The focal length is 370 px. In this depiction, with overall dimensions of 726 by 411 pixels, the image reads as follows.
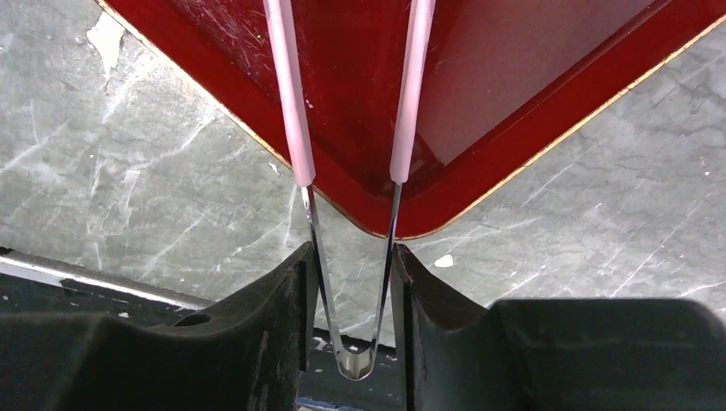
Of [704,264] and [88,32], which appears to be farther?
[704,264]

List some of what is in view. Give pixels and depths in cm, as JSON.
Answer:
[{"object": "pink tweezers", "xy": [291, 111], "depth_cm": 11.6}, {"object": "red tray", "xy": [514, 86], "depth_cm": 15.5}]

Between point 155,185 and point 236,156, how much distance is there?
0.04 meters

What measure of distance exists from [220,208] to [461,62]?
12.4 centimetres

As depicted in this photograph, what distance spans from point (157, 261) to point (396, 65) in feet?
0.49

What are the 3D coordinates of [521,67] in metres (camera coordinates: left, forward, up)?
(-0.062, 0.151, 0.056)

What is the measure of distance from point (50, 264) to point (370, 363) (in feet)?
0.60

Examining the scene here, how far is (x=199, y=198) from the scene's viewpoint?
16.9 centimetres

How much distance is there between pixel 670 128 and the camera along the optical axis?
0.569 ft

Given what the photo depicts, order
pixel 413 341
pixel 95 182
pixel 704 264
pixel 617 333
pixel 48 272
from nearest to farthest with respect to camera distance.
pixel 617 333 < pixel 413 341 < pixel 95 182 < pixel 48 272 < pixel 704 264

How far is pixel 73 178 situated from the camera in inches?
6.25

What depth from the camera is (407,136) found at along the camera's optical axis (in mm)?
124

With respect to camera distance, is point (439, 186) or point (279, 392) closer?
point (279, 392)

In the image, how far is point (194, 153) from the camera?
0.520ft

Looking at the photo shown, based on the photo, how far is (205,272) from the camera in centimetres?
19.2

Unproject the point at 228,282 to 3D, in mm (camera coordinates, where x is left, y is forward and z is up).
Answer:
(75, 197, -42)

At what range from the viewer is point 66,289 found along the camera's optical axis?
18.9cm

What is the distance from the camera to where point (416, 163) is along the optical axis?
0.556 feet
